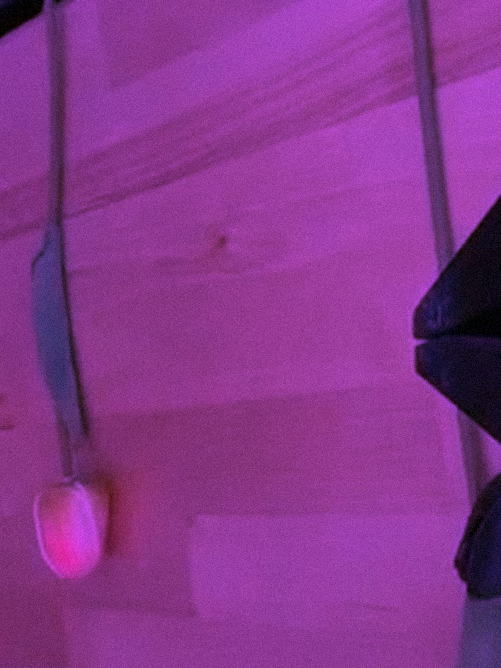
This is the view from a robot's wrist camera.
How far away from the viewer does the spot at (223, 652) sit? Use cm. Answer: 33.8
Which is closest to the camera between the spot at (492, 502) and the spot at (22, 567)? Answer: spot at (492, 502)
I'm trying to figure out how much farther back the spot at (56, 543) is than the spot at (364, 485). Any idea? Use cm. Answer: 7.4
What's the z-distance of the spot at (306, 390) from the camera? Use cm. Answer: 30.5
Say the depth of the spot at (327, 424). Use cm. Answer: 29.9
